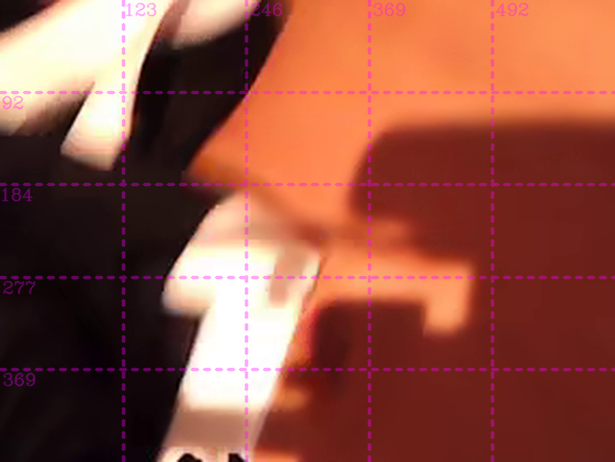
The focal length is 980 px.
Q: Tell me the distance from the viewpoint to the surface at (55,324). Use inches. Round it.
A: 12in
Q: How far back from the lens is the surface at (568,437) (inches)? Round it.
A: 11in
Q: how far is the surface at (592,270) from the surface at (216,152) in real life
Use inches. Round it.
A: 5in
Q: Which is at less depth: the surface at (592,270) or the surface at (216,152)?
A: the surface at (592,270)
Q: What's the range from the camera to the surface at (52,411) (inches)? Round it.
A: 12in
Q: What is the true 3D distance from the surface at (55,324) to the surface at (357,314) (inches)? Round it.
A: 4in
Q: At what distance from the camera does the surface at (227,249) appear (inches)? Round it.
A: 12in
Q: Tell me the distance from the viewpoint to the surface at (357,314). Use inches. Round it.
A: 11in
